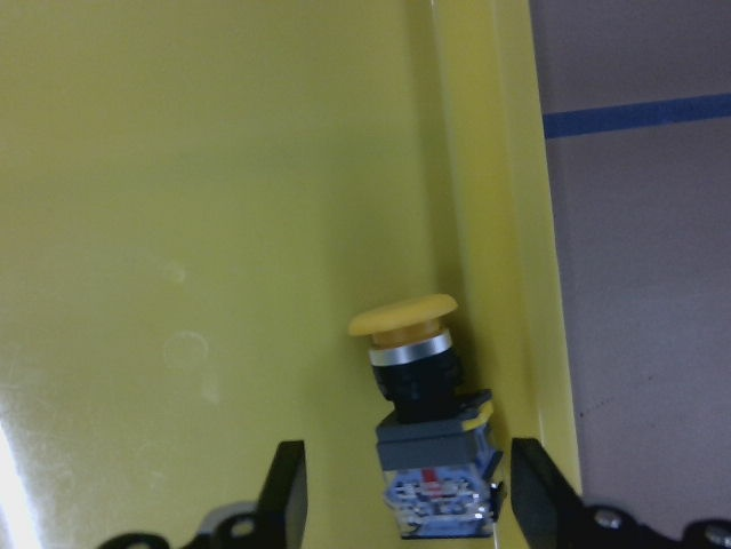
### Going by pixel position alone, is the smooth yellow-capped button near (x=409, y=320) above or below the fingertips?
Above.

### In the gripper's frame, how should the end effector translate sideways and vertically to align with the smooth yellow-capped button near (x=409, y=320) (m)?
Right: 0.002m / up: 0.040m.

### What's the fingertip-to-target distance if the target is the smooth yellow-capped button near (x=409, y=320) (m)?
0.046m.

